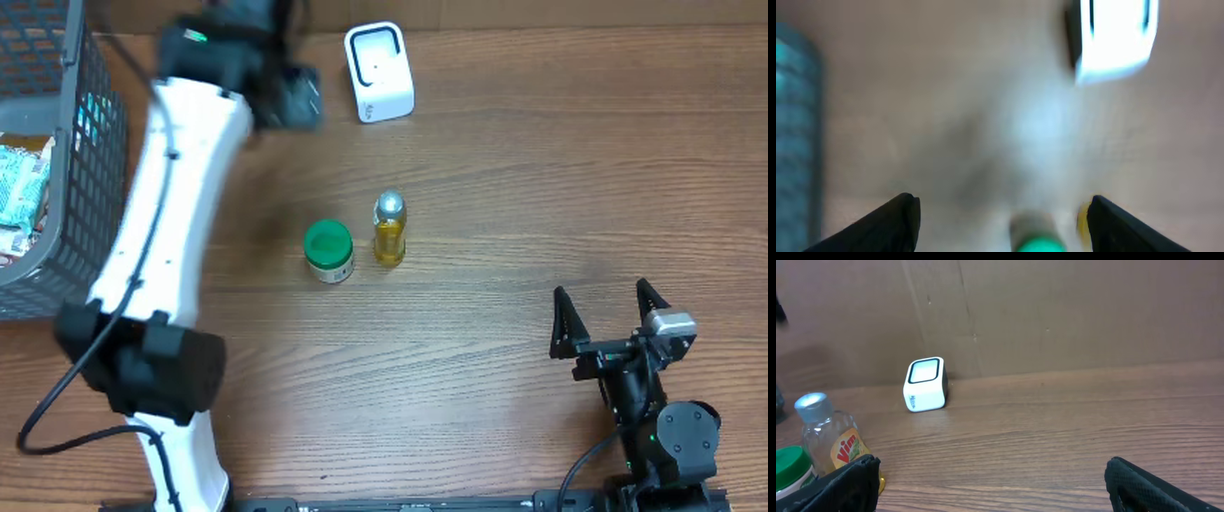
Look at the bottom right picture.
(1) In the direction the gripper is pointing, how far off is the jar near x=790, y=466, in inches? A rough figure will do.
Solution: 6 inches
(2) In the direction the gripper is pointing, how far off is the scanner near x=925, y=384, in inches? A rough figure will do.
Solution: 15 inches
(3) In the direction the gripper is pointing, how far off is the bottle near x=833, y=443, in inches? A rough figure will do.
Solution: 6 inches
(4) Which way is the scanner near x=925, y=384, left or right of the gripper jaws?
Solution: left
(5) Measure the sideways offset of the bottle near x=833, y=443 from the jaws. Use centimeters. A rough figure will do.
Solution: left 20 centimeters
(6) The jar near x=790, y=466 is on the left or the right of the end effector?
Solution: left
